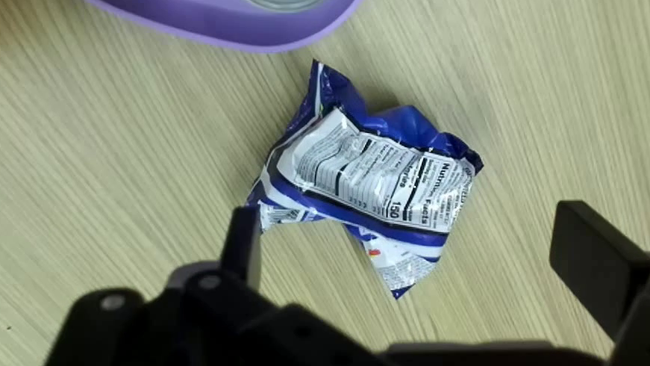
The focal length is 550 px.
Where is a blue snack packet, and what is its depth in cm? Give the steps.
Pixel: (363, 169)
Edge pixels: (278, 141), (452, 226)
Span in pixels = √((452 − 278)² + (226 − 141)²) = 194 px
Actual span ≈ 11.7 cm
Depth = focal length × actual span / span in pixels = 550 × 11.7 / 194 = 33.2 cm
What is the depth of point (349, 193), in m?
0.316
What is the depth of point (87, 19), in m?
0.311
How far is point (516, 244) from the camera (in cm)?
40.6
